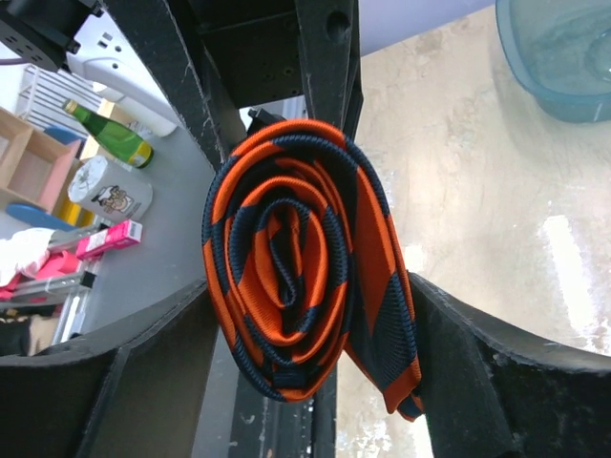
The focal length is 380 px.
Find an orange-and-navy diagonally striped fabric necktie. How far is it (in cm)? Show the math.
Position in the image: (308, 281)
Edge pixels: (279, 122), (325, 377)
Span in the image = √((325 - 279)² + (377 - 122)²) = 259 px
Physical span ≈ 8.4 cm
Depth = focal length × physical span / span in the image = 380 × 8.4 / 259 = 12.3 cm
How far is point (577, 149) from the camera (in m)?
0.412
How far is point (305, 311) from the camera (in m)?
0.117
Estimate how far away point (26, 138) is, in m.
1.893
